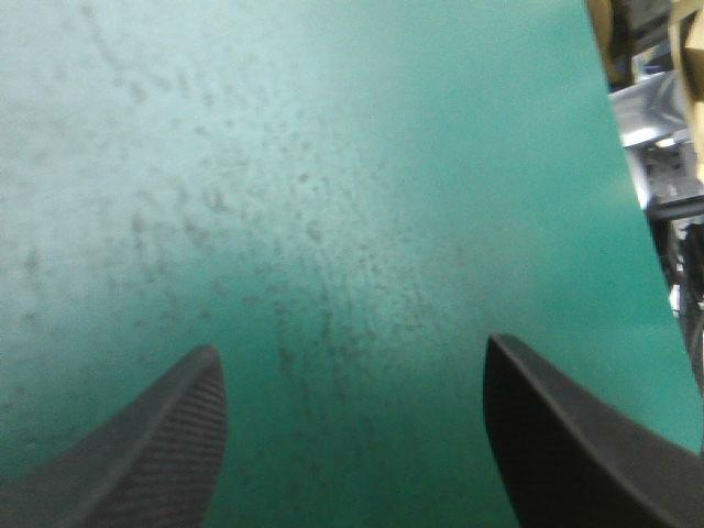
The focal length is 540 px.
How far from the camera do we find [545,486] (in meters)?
0.089

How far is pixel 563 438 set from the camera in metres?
0.081

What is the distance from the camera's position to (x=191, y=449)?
0.097 m

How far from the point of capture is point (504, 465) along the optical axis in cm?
10.8

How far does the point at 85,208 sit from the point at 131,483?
0.264 ft

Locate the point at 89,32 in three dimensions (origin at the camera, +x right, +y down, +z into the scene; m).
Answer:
(-0.069, -0.055, 0.146)

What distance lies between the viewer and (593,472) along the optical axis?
2.82 inches

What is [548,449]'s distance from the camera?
8.7cm

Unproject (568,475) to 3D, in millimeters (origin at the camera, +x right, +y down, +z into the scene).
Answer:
(32, 35, 80)

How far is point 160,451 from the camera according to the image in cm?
8.4

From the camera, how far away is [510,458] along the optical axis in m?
0.104

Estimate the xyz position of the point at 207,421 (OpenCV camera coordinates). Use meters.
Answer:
(-0.027, 0.036, 0.105)

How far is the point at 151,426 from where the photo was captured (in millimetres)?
84
